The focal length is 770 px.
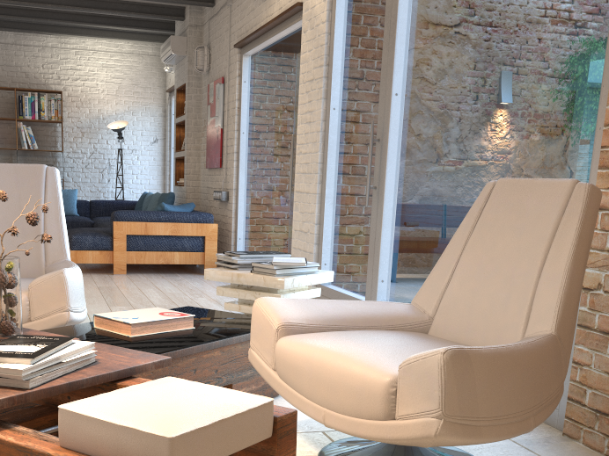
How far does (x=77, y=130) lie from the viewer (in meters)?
12.0

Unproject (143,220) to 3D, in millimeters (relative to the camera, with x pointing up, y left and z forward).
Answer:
(78, 1619, 7782)

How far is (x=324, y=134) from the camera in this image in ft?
19.1

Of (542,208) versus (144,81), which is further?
(144,81)

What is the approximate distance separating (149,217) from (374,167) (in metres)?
3.49

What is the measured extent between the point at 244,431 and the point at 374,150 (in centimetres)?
354

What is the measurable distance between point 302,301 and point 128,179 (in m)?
9.93

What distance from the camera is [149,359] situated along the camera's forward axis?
2330 mm

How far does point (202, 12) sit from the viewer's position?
9.78m

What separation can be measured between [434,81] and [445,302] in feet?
6.16

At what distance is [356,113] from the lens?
213 inches

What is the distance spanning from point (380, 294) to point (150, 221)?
11.9 feet

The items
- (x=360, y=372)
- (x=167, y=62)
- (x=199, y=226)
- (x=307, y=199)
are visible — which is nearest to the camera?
(x=360, y=372)

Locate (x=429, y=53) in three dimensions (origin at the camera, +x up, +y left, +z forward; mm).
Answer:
(937, -675, 4495)

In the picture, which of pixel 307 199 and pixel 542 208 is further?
pixel 307 199

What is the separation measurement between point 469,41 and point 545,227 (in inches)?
66.1

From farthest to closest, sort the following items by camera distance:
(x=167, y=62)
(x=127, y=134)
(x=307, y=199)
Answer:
(x=127, y=134) > (x=167, y=62) > (x=307, y=199)

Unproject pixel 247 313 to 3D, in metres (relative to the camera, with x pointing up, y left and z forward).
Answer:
(-0.44, 0.29, 3.93)

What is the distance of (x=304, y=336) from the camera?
8.61 ft

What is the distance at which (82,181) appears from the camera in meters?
12.1

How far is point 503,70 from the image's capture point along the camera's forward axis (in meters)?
3.79

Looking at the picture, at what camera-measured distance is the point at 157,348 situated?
2699 mm

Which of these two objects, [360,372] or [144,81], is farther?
[144,81]
